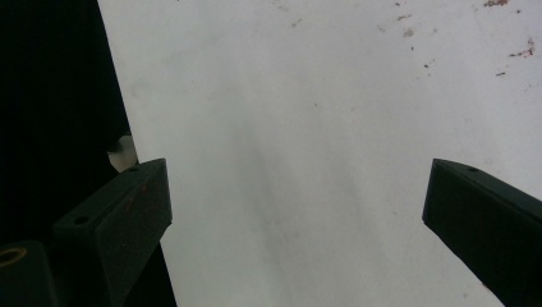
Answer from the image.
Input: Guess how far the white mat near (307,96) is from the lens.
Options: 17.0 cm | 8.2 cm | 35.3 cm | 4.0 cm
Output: 17.0 cm
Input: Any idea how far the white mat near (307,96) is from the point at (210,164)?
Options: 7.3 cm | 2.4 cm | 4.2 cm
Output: 7.3 cm
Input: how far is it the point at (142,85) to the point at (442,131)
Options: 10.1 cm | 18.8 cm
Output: 18.8 cm
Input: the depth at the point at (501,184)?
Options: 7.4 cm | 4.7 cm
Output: 7.4 cm
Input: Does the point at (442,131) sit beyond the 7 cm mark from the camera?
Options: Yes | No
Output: Yes
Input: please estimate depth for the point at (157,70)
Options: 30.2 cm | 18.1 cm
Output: 18.1 cm
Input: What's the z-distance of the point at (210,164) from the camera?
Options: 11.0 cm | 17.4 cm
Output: 17.4 cm
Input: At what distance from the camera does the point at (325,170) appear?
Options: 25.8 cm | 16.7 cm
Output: 16.7 cm
